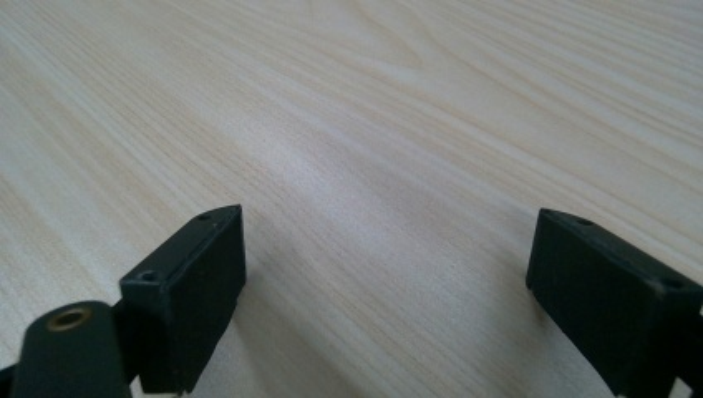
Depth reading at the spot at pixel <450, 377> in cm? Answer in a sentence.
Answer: That's 9.3 cm.
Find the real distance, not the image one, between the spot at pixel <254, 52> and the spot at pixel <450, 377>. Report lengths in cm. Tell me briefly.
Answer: Roughly 13.9 cm.
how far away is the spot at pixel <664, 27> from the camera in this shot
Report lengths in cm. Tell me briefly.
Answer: Looks like 15.6 cm.
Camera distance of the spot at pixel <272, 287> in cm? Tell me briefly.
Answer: About 10.5 cm from the camera.
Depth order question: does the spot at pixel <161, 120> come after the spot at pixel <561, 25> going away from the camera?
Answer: No.
